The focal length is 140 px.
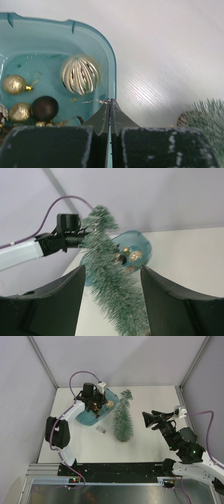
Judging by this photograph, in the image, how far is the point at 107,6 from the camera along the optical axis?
346 millimetres

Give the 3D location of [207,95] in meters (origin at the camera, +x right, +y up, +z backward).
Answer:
(0.243, -0.029, -0.356)

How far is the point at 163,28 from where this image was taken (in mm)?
363

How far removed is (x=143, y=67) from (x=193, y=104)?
0.504ft

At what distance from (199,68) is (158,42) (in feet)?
0.417

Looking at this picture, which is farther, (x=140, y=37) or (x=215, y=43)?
(x=215, y=43)

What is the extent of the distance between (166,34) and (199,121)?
8.78 inches

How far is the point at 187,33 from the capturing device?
374 mm

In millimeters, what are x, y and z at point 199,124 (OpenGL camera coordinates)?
(158, -74, -254)

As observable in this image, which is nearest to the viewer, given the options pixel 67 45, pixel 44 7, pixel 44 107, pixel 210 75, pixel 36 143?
pixel 36 143

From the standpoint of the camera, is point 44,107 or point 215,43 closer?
point 44,107

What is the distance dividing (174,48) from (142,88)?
139 millimetres

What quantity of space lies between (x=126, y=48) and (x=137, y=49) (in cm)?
2.8

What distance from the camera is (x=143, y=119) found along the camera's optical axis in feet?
1.044

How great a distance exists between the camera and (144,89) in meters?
0.329

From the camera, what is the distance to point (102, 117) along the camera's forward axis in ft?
0.311

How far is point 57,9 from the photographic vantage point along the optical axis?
324 millimetres

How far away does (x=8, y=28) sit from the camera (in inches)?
9.20

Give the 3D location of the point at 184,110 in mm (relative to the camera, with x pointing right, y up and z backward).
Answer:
(174, -64, -338)

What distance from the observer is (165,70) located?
1.134 ft

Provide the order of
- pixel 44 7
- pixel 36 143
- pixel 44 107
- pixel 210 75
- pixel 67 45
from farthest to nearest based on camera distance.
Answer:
pixel 210 75 > pixel 44 7 > pixel 67 45 > pixel 44 107 > pixel 36 143

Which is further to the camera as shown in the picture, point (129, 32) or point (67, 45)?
point (129, 32)

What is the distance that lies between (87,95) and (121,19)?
0.666ft
